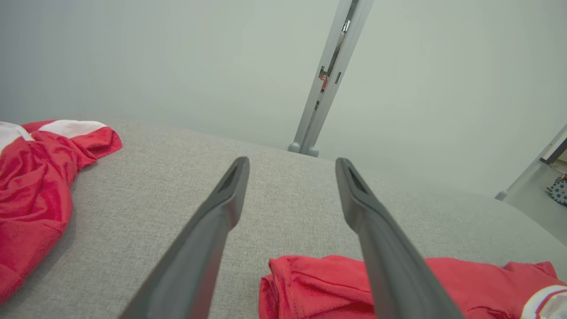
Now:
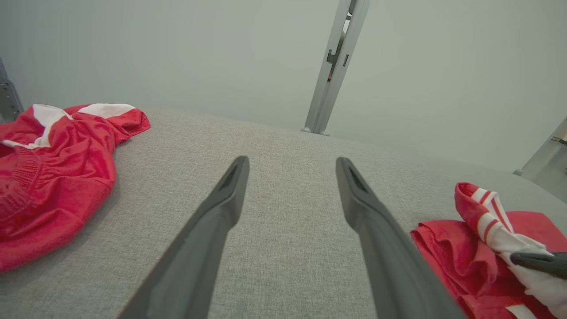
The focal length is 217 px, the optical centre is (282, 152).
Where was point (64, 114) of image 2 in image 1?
[19, 135]
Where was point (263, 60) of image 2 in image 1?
[254, 73]
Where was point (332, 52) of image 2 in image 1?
[325, 69]
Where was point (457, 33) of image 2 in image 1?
[449, 57]
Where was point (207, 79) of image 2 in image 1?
[194, 89]
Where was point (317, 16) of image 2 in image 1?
[310, 32]
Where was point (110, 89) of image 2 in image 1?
[89, 94]
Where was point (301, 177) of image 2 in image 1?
[285, 211]
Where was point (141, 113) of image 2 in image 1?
[112, 132]
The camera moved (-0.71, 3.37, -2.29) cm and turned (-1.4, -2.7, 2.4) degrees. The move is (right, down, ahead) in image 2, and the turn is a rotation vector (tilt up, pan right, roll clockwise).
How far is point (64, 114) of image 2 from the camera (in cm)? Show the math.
Same point in image 1: (19, 135)
Lens distortion: too large to triangulate
Depth ~ 24.6 cm
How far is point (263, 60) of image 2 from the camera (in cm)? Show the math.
Same point in image 1: (254, 73)
Lens distortion: small
Corrected for the turn = (254, 73) rotated by (1.4, 2.7, -2.4) degrees = (261, 68)
Disparity in y = 68 - 60 = 8 px, too small to triangulate
Depth ~ 64.1 cm
